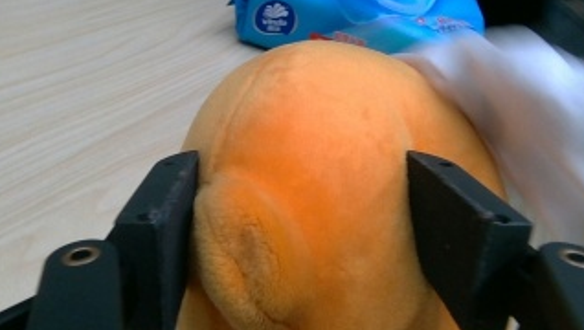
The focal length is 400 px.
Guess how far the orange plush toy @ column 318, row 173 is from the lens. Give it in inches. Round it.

3 inches

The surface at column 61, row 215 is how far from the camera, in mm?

179 millimeters

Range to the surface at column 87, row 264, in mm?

61 millimeters

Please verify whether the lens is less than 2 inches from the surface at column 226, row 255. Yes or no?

No

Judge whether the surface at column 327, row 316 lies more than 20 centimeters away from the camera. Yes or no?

No

